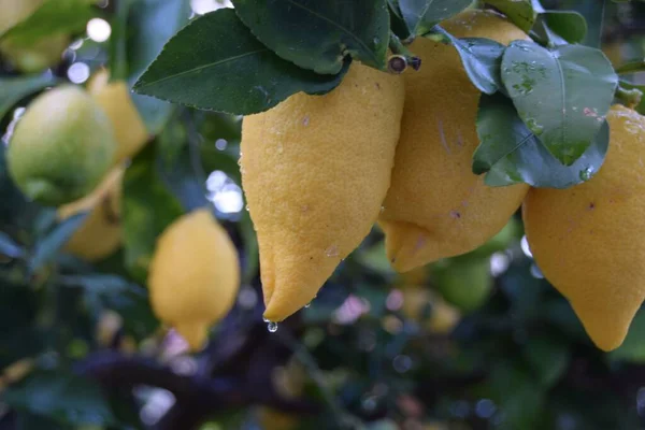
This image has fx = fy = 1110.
Operator: How far is it from the green unripe lemon at (60,146) over to the green leaf at (227,69)?
a. 59.0 centimetres
b. 30.2 centimetres
Robot: b
Operator: What's the depth of the ripe yellow lemon at (444,157) in this frame?
a. 12.7 centimetres
b. 45.2 centimetres
c. 23.9 centimetres
Robot: b
Operator: is the green unripe lemon at (60,146) behind the green leaf at (227,69) depth-wise
a. No
b. Yes
Robot: b
Operator: The surface at (55,133) or the surface at (313,182): which one is farther away from the camera?
a. the surface at (313,182)
b. the surface at (55,133)
Robot: b
Operator: From where this photo was taken, how far away is the surface at (211,31)?
a. 69.5 centimetres
b. 43.8 centimetres
Robot: b
Operator: Tell me how far into the scene the surface at (541,169) sits, measured from the camera.
a. 8.0 centimetres
b. 25.0 centimetres
c. 44.2 centimetres
d. 14.1 centimetres
Robot: c
